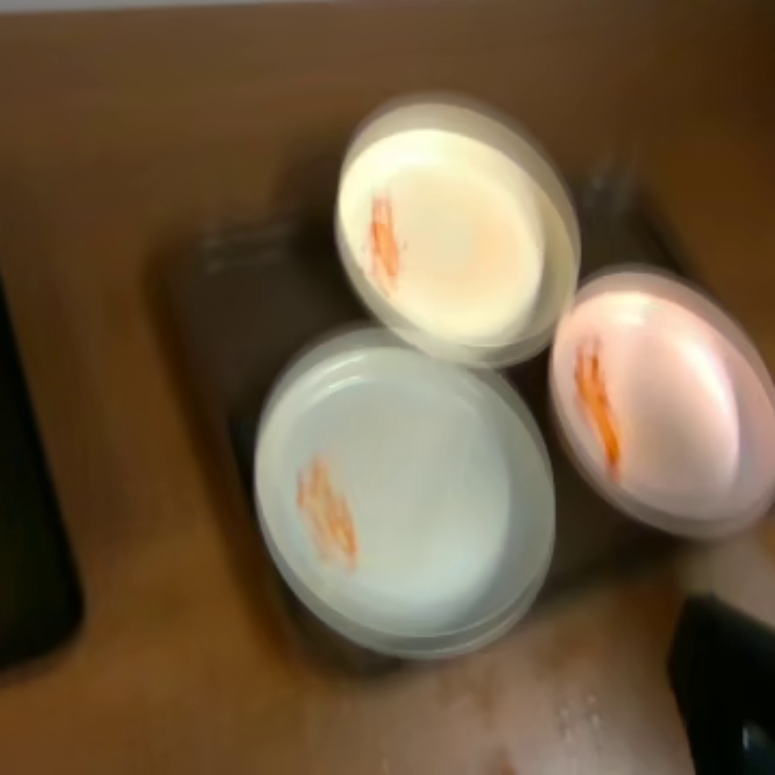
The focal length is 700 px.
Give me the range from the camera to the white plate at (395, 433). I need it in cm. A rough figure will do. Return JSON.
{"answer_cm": 45}

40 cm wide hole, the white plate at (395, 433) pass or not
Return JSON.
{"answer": true}

